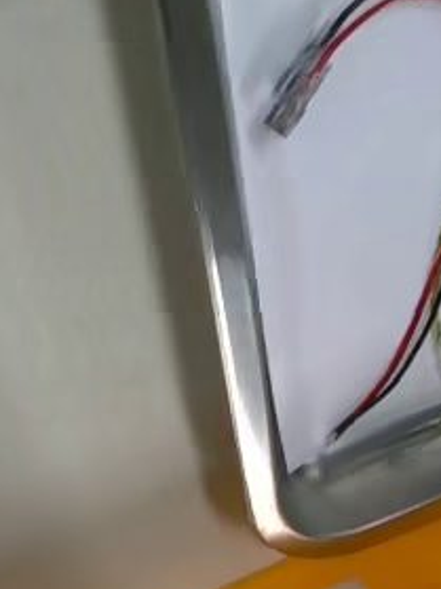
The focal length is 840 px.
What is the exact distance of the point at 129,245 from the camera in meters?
0.236

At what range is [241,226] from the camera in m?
0.227

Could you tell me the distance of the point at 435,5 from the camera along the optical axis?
0.242 metres

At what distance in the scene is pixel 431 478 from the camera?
300 mm

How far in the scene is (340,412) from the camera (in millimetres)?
300

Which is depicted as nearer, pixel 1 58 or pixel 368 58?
pixel 1 58

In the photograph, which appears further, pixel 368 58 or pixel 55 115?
pixel 368 58

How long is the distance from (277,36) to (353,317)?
98 millimetres

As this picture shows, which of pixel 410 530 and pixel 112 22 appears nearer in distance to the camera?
pixel 112 22

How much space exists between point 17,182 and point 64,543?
5.10 inches

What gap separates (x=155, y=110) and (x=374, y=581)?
188 mm

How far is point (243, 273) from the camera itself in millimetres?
235

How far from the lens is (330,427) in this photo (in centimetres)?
30.1

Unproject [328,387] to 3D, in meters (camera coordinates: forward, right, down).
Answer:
(0.292, 0.036, 0.032)

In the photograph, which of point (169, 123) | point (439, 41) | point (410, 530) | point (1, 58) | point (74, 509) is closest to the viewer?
point (1, 58)

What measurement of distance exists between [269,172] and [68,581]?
15.7 centimetres

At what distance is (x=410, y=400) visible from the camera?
311 mm

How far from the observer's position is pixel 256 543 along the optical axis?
0.316 m

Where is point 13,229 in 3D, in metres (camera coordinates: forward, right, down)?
(0.219, -0.055, -0.018)

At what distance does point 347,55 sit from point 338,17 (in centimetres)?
1.1

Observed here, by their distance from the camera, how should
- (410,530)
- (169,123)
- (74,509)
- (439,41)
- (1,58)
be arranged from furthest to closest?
1. (410,530)
2. (74,509)
3. (439,41)
4. (169,123)
5. (1,58)

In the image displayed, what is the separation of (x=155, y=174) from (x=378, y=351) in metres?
0.110

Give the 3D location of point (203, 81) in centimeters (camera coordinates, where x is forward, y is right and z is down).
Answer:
(20.4, -0.4, -5.1)
